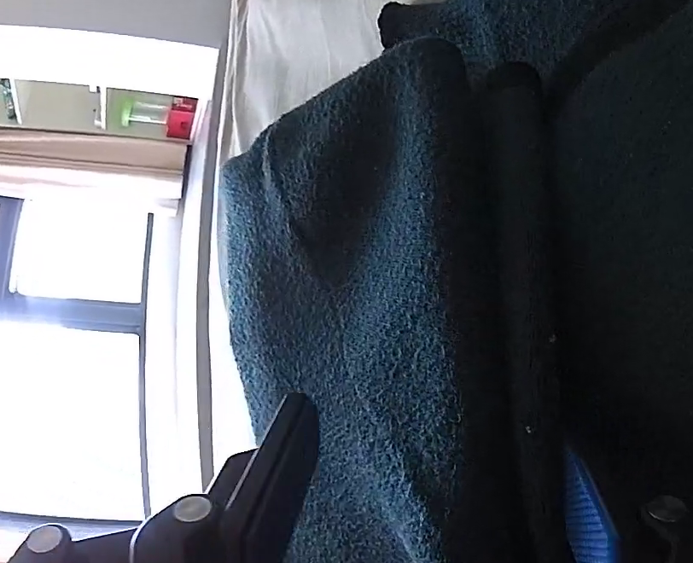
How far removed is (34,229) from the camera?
2.291 m

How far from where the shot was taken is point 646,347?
10.5 centimetres

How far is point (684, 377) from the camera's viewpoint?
0.317 ft

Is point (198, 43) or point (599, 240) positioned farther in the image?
point (198, 43)

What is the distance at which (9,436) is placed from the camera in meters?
1.967

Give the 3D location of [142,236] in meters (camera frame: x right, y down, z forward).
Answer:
(-1.021, -0.215, 2.483)

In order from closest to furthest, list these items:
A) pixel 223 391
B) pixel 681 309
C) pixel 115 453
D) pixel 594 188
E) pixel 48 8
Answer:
1. pixel 681 309
2. pixel 594 188
3. pixel 223 391
4. pixel 48 8
5. pixel 115 453

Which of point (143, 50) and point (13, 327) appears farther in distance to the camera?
point (13, 327)

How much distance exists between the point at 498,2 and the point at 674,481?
0.515 ft

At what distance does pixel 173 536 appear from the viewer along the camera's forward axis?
0.232 feet

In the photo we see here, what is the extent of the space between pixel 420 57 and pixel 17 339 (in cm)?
256.9

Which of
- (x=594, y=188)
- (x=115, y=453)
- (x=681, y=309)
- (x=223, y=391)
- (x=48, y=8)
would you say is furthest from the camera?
(x=115, y=453)

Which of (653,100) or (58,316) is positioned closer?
(653,100)

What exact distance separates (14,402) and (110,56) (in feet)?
5.087

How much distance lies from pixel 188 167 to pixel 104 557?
2.450 metres

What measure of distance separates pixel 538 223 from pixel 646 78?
0.154 feet

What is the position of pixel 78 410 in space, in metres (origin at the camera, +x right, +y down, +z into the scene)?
(-1.245, 0.584, 2.139)

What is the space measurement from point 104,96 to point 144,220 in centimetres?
65.9

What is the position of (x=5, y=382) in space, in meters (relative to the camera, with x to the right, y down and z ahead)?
(-1.601, 0.466, 2.040)

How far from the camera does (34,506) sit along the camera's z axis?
189.3 cm

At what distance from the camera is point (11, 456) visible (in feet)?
6.349

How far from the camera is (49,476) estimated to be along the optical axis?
6.461 ft

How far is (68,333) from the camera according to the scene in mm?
2233
